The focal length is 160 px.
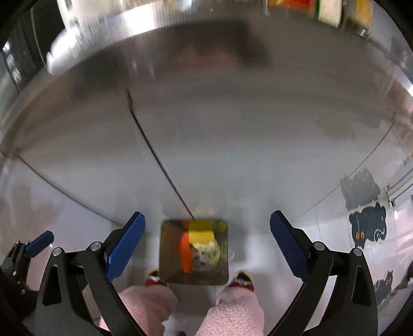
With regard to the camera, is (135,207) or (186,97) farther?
(135,207)

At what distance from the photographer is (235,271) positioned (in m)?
0.62

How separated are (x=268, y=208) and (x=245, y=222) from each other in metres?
0.14

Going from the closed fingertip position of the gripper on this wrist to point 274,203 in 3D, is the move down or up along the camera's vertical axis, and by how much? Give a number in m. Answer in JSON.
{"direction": "down", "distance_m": 0.040}

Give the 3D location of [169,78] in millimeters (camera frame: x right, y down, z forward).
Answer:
(-27, -67, 101)

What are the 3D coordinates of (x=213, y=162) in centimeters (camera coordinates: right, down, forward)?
(0.9, -0.9, 19.9)

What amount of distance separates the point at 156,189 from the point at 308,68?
0.897 feet

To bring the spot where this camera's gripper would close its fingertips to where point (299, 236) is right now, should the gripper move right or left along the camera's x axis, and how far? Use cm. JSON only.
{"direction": "right", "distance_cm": 5.3}

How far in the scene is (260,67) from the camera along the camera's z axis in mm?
89

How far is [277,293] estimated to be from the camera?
532 millimetres

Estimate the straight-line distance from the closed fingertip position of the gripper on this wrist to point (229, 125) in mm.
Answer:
83

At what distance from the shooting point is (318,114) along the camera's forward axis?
0.12 m

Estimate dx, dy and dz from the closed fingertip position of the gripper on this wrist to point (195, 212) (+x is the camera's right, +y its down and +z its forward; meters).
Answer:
(-0.028, 0.071, 0.259)

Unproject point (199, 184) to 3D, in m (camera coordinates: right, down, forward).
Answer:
(-0.011, 0.022, 0.250)

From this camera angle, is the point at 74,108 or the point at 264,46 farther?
the point at 74,108

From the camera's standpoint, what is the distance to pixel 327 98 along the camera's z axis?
0.10 metres

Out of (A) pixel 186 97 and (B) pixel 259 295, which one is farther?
(B) pixel 259 295

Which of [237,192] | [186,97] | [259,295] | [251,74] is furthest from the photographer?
[259,295]

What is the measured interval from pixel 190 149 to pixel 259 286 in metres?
0.74

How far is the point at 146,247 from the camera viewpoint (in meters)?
0.71

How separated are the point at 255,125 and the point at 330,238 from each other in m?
0.92

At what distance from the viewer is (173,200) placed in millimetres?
319

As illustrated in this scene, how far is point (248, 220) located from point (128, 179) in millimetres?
385

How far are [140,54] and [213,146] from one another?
4.70 inches

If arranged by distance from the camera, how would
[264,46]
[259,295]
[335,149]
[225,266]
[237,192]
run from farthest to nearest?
[259,295] > [225,266] > [237,192] > [335,149] > [264,46]

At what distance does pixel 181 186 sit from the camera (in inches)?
10.14

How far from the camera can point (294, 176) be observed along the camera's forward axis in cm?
22.7
